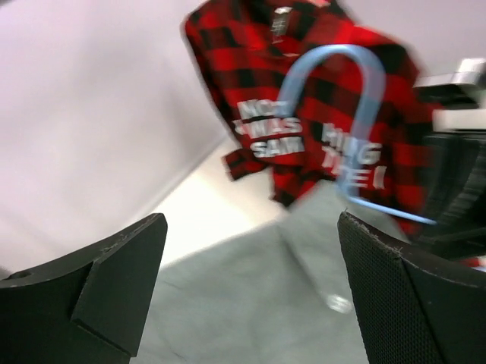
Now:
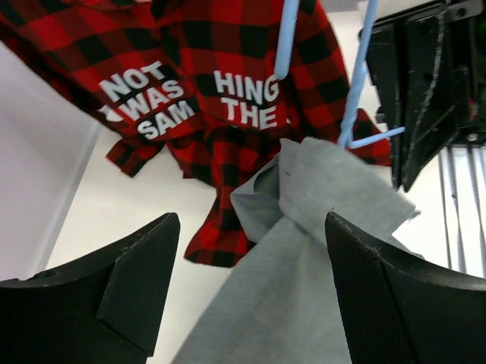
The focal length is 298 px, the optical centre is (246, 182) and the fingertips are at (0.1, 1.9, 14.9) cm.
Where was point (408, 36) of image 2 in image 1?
[463, 150]
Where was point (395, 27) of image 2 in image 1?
[454, 138]
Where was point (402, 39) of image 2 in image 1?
[459, 150]
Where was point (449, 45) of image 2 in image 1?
out of view
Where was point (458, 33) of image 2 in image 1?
out of view
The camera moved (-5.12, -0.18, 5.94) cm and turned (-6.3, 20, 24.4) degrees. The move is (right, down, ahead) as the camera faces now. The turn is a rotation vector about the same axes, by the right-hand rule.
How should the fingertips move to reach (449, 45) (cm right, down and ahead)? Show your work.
Match in image 1: out of view, so can't triangulate
Depth ≈ 20.7 cm
Right of the camera ≈ 14.3 cm
Down from the camera ≈ -9.7 cm
From the fingertips = (right, down, depth) - fingertips = (14.3, -9.7, 20.7) - (0.1, 1.9, 14.9) = (14.2, -11.6, 5.8) cm
Would the fingertips close on that exact spot? no
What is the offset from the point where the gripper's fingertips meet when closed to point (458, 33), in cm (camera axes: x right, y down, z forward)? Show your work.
Match in image 1: out of view, so can't triangulate
Depth ≈ 21.1 cm
Right of the camera ≈ 15.2 cm
Down from the camera ≈ -10.7 cm
From the fingertips = (right, down, depth) - fingertips = (15.2, -10.7, 21.1) - (0.1, 1.9, 14.9) = (15.1, -12.6, 6.2) cm
Would the fingertips close on that exact spot? no
